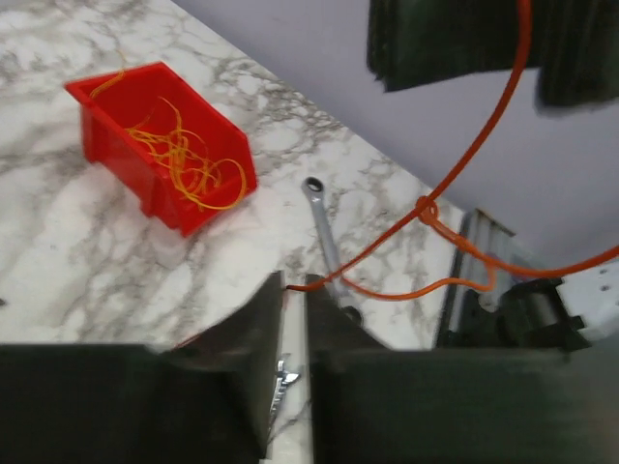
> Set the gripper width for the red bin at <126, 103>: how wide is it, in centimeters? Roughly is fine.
13
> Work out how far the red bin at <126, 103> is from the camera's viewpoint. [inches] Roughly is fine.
17
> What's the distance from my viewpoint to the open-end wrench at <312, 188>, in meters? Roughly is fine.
0.55
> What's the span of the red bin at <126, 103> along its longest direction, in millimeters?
182
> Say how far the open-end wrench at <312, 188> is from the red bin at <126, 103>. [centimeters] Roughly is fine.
26
